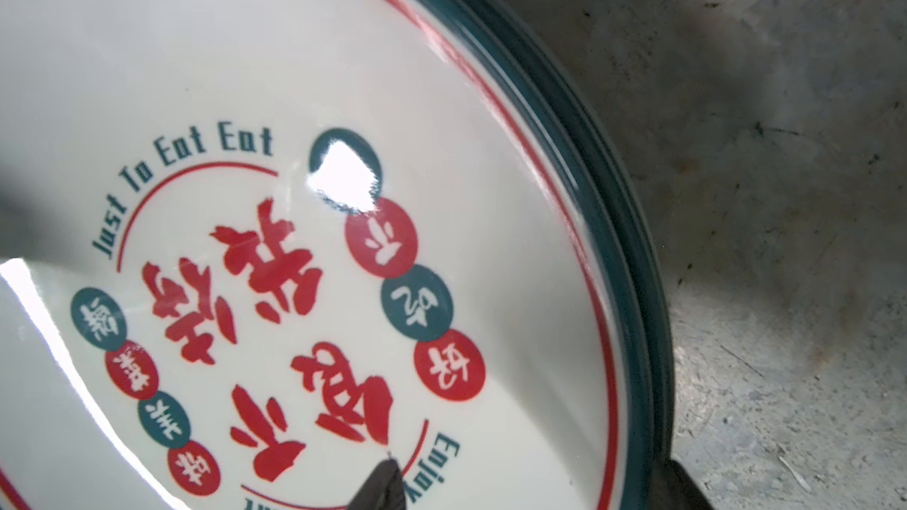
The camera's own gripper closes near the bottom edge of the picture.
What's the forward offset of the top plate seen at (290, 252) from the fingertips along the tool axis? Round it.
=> 4 cm or so.
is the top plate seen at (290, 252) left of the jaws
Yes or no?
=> Yes
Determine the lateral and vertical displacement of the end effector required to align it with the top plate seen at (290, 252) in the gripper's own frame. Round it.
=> The gripper should go 6 cm to the left and 2 cm up.
